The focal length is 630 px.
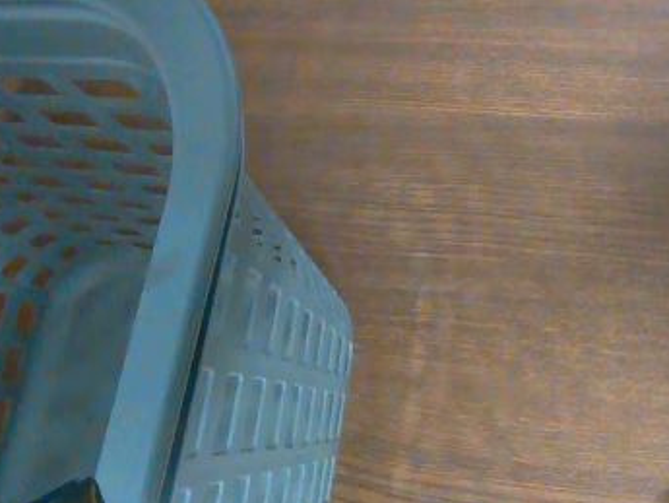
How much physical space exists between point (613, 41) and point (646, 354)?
22.3 cm

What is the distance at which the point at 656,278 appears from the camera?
0.377 metres

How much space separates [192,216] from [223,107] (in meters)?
0.029

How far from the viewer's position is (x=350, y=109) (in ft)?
1.596

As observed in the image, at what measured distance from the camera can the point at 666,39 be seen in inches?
16.50

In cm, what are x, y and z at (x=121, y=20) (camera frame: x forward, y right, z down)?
(18.4, -5.7, -6.3)

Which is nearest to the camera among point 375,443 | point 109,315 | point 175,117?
point 175,117

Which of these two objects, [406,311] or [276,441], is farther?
[406,311]

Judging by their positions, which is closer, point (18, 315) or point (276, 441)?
point (276, 441)

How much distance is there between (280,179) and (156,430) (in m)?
0.356

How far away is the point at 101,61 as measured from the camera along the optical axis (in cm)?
22.1

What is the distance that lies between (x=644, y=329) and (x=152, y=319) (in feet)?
1.058

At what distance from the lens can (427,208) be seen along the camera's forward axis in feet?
1.453

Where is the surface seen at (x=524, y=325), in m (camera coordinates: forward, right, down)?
(0.397, 0.124, 0.048)

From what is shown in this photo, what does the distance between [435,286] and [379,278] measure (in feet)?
0.133

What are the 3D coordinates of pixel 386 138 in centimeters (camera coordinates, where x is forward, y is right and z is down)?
(46.9, 4.0, -8.3)

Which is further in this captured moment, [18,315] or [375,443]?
[18,315]

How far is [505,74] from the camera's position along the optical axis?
1.484 ft

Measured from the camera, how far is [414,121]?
1.529 ft

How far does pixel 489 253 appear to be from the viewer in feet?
1.373

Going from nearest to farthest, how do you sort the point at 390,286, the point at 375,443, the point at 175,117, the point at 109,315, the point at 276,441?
the point at 175,117, the point at 276,441, the point at 375,443, the point at 390,286, the point at 109,315

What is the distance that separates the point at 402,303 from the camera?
42.9 cm

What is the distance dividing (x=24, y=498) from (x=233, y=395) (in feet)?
1.018
